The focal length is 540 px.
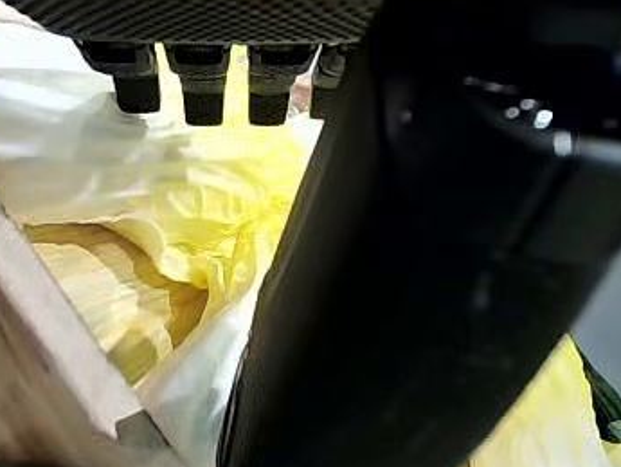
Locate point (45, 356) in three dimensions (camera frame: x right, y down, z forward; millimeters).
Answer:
(-56, 26, 112)

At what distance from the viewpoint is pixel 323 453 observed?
0.074m

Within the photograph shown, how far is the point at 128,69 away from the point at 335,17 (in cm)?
8.0

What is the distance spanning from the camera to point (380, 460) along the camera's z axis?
0.073m

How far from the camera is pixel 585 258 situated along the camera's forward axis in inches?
2.10

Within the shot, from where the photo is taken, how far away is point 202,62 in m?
0.119

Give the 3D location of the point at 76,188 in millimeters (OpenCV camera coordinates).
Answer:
(-79, -15, 176)

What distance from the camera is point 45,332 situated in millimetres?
113

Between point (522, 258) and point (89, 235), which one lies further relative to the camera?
point (89, 235)

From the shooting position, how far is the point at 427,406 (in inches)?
2.60

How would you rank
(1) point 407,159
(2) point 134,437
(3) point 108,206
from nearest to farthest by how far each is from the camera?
1. (1) point 407,159
2. (2) point 134,437
3. (3) point 108,206

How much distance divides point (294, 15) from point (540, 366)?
49 mm

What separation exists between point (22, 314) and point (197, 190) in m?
0.107

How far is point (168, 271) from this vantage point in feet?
0.704

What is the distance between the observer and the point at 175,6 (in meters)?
0.062

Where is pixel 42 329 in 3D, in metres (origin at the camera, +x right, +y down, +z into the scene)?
(-0.058, 0.021, 0.113)

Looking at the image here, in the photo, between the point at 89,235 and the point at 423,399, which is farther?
the point at 89,235

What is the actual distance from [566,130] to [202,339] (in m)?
0.116

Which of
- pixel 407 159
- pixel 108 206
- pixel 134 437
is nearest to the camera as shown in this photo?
pixel 407 159

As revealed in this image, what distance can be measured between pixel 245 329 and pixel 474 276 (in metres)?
0.105

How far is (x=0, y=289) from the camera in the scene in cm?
11.3

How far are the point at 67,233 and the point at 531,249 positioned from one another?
0.182 metres

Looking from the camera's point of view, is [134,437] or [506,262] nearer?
[506,262]
